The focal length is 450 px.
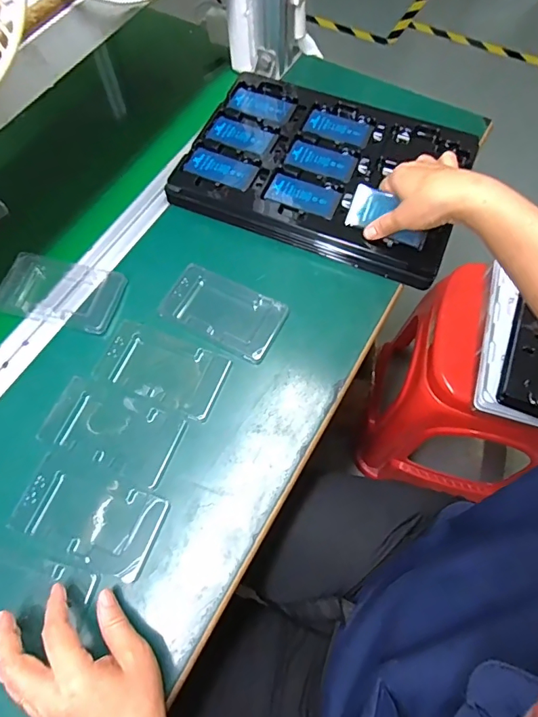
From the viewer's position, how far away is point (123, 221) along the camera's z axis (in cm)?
54.1

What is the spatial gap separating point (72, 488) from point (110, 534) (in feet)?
0.183

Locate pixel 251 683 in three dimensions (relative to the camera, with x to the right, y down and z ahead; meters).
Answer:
(-0.019, 0.349, 0.485)

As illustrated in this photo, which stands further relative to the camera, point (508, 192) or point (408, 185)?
point (408, 185)

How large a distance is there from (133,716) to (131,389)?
0.264 meters

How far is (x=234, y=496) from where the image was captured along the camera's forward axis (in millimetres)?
417

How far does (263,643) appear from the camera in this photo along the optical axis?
0.511 metres

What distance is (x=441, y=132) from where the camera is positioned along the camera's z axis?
569mm

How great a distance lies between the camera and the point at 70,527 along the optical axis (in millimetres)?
409

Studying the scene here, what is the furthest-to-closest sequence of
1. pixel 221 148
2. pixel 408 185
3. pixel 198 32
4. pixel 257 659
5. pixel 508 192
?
1. pixel 198 32
2. pixel 221 148
3. pixel 257 659
4. pixel 408 185
5. pixel 508 192

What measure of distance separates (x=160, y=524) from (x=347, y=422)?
792 mm

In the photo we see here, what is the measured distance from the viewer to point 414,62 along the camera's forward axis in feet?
6.135

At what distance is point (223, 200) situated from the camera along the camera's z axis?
0.543m

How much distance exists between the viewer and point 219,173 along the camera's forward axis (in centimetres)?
54.6

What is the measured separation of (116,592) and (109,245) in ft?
1.197

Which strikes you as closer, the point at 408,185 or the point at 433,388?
the point at 408,185

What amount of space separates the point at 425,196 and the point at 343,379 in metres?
0.192

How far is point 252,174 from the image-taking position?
21.57 inches

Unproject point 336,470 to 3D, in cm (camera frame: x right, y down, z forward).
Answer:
(17.2, 28.6, 115.4)

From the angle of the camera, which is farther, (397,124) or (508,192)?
(397,124)

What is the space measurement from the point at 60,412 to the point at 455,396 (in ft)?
1.935

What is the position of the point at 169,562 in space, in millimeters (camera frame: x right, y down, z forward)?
(-88, 181, 401)

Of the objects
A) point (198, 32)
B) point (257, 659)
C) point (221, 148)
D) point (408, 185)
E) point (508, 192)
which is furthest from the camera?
point (198, 32)
